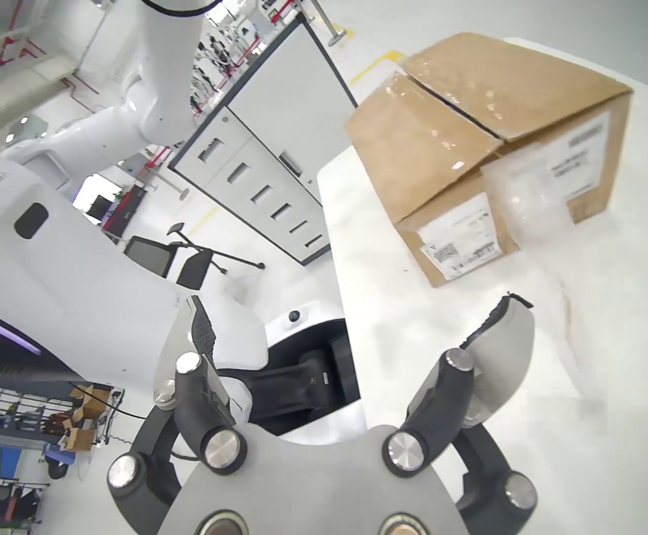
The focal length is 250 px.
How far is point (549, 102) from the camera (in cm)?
21.2
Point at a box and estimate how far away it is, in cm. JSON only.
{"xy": [471, 99], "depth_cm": 27.7}
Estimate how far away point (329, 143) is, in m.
0.965
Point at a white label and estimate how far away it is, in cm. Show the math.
Location: (459, 240)
Edge pixels: (428, 257), (493, 222)
Apparent size = √((493 − 428)² + (257 − 222)²) = 74 px
Actual size ≈ 8.5 cm
Distance from the camera = focal length × actual size / apparent size = 250 × 8.5 / 74 = 28.7 cm
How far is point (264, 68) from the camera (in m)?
0.734
